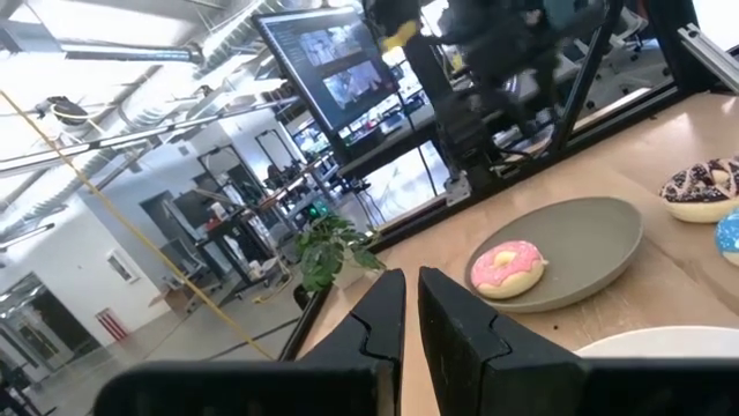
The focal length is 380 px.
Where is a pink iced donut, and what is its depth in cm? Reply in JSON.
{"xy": [509, 267], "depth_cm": 41.2}
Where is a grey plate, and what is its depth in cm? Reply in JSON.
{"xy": [586, 230], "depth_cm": 42.7}
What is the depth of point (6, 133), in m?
3.21
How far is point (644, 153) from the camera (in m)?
0.52
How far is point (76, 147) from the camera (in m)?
3.70
